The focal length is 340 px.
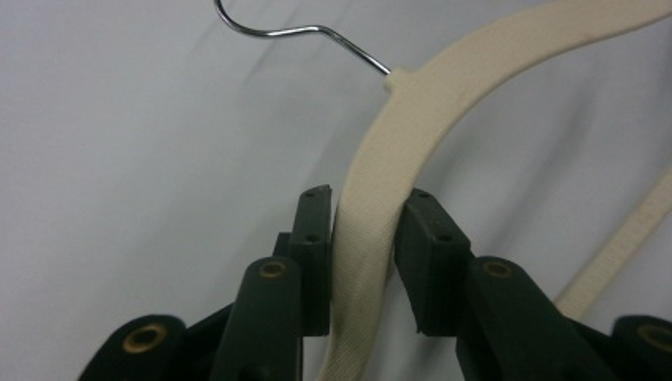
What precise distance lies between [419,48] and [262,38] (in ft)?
0.226

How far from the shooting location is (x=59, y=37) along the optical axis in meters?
0.162

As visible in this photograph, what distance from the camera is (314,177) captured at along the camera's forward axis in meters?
0.127

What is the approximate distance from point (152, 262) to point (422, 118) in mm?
102

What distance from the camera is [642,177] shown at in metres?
0.118

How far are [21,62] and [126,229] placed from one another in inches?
4.17

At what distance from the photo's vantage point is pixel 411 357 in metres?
0.104

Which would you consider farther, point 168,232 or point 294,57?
point 294,57

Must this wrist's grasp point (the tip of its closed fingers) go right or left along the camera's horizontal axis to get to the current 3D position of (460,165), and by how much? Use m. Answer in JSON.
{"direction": "right", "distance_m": 0.035}

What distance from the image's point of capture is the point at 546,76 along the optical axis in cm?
13.4

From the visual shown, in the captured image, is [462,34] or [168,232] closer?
[168,232]

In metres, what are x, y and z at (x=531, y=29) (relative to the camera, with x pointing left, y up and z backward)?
(-0.049, 0.040, -0.085)

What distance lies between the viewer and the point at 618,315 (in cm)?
9.3

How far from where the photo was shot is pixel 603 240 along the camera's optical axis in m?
0.112

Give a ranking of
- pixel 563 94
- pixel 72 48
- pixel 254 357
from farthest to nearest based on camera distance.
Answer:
pixel 72 48, pixel 563 94, pixel 254 357

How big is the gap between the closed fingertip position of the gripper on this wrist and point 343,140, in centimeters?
3.2

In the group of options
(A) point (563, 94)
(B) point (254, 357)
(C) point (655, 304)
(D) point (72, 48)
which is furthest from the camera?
(D) point (72, 48)

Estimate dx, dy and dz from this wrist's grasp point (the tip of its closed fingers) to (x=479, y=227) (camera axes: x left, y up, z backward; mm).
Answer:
(-38, -6, -3)

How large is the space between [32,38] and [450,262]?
21.1 centimetres

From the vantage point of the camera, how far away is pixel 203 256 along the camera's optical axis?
0.120 meters

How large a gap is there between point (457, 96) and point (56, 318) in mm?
146

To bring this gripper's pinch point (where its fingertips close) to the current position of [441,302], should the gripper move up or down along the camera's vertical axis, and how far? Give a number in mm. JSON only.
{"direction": "down", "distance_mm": 18}

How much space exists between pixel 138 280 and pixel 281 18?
124 mm

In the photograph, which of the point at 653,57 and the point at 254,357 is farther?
the point at 653,57

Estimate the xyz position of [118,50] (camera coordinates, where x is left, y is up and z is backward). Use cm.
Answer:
(10.0, 6.4, -15.7)

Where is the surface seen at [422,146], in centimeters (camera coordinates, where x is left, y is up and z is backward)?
(-2.2, 1.1, -8.7)

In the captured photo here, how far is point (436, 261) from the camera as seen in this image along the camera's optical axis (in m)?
0.071
